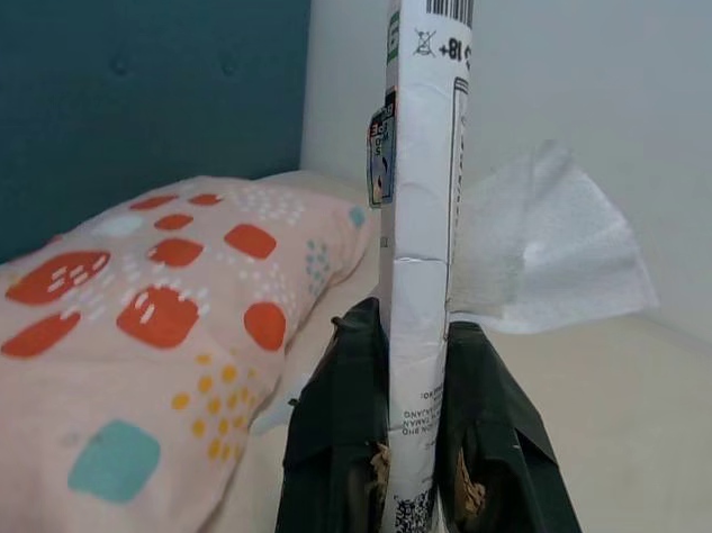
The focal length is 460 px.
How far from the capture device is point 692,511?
0.448 meters

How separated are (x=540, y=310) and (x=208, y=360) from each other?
1.067 ft

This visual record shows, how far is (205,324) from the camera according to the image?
403mm

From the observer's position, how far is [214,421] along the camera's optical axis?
356mm

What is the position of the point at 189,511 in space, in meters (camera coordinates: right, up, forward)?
(-0.113, -0.166, 0.313)

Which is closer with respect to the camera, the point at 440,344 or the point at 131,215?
the point at 440,344

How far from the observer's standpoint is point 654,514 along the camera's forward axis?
1.447 feet

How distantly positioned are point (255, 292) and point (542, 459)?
1.392 feet

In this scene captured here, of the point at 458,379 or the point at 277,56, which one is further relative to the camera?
the point at 277,56

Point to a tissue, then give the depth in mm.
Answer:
(546, 247), 106 mm

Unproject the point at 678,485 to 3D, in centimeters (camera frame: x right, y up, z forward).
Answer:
(32.8, -22.2, 47.0)

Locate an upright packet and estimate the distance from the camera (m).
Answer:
(423, 220), 0.068 m

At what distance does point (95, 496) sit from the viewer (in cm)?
27.8

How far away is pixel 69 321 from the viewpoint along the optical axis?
14.64 inches

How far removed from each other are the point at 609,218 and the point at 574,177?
0.042 ft

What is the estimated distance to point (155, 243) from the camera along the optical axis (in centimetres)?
47.9

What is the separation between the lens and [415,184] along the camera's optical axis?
6.7 centimetres

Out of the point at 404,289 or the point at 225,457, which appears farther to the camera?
the point at 225,457
